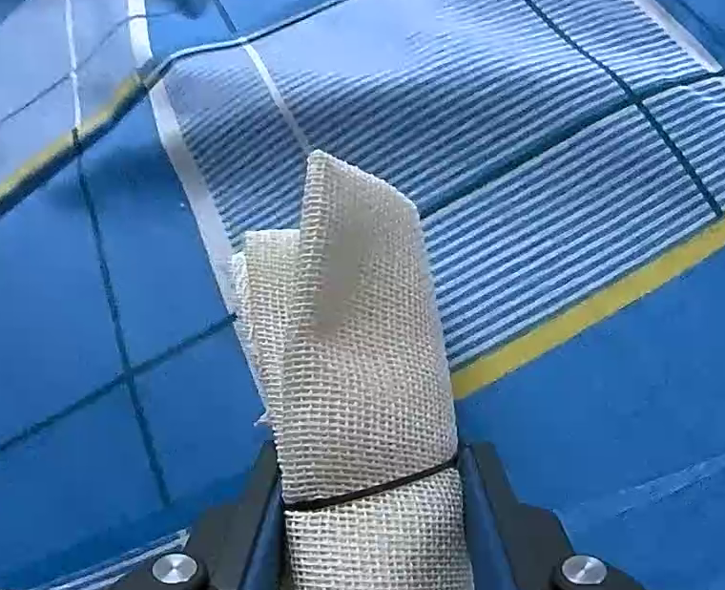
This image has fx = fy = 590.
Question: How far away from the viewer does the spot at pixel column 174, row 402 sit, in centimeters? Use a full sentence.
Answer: From where the picture was taken, the spot at pixel column 174, row 402 is about 16.3 centimeters away.

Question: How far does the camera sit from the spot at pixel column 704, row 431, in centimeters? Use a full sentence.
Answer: Relative to the camera, the spot at pixel column 704, row 431 sits at a depth of 12.3 centimeters.

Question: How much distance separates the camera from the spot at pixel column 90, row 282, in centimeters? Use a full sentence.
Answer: Measured from the camera, the spot at pixel column 90, row 282 is 18.8 centimeters away.

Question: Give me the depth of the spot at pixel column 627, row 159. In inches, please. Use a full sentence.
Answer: From where the picture was taken, the spot at pixel column 627, row 159 is about 6.0 inches away.

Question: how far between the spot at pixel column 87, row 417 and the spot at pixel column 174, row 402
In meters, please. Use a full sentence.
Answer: Measured point to point, the spot at pixel column 87, row 417 and the spot at pixel column 174, row 402 are 0.034 meters apart.

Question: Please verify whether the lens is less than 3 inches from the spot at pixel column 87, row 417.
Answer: no

